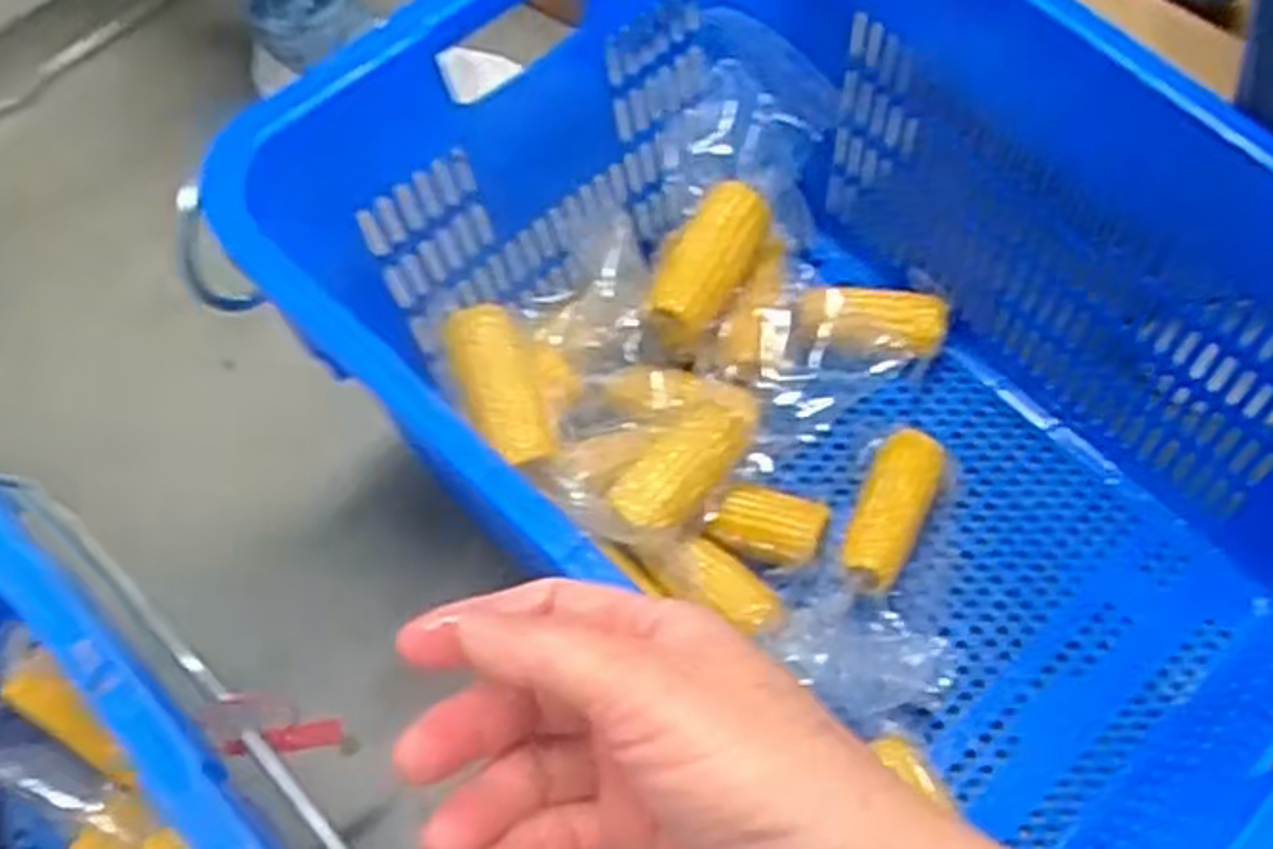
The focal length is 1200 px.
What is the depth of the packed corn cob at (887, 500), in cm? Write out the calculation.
Endpoints: (926, 433), (856, 587)
True size ~ 11.6 cm
Apparent size = sqrt((926 - 856)**2 + (587 - 433)**2) = 169 px
Depth = focal length * true size / apparent size = 1200 * 11.6 / 169 = 82.4 cm
